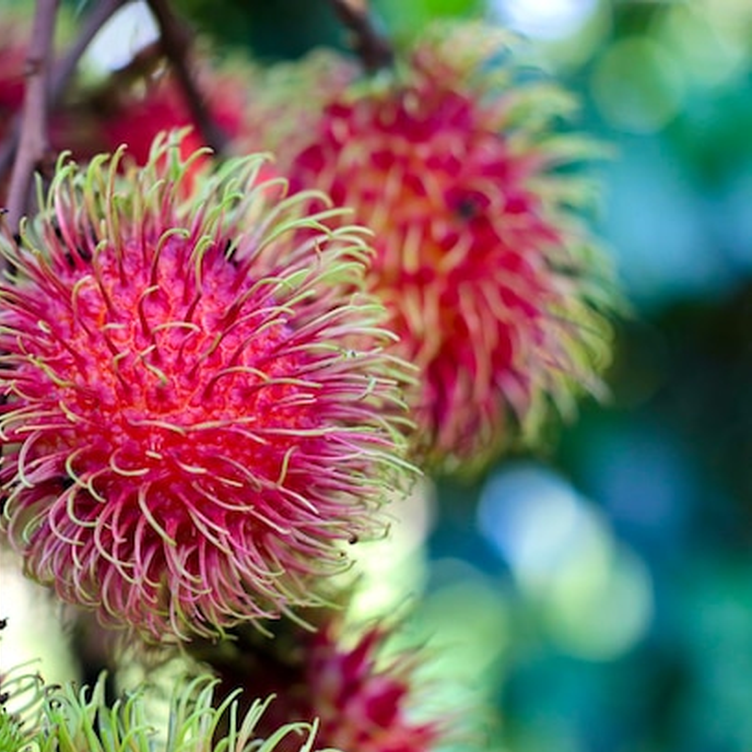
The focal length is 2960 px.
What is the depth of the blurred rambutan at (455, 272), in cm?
40.4
